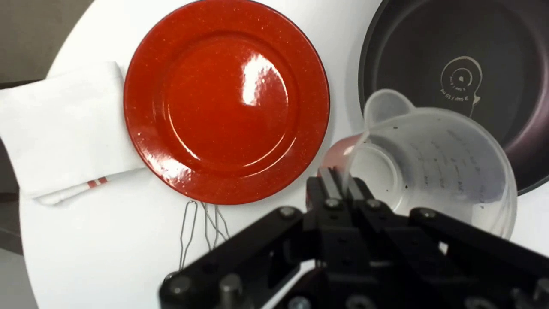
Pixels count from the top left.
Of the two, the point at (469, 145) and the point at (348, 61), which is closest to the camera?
The point at (469, 145)
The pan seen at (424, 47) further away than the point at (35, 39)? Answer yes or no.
No
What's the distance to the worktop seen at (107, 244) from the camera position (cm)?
~44.8 centimetres
